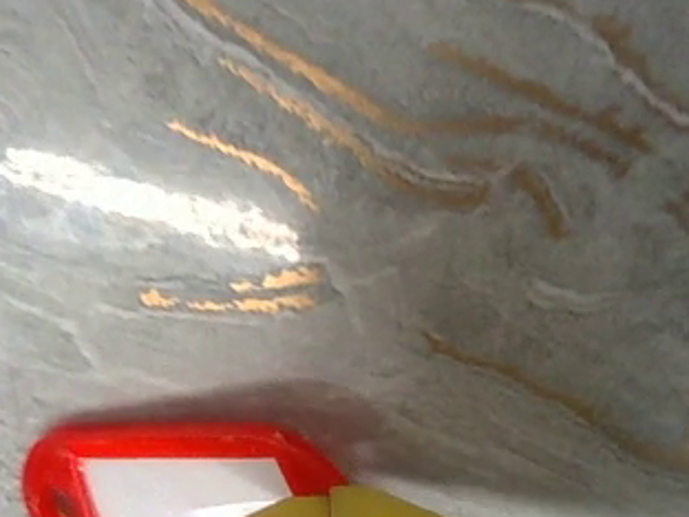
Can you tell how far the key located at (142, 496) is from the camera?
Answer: 4.4 inches
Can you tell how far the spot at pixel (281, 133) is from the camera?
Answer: 3.5 inches
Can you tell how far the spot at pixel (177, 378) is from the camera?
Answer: 4.2 inches
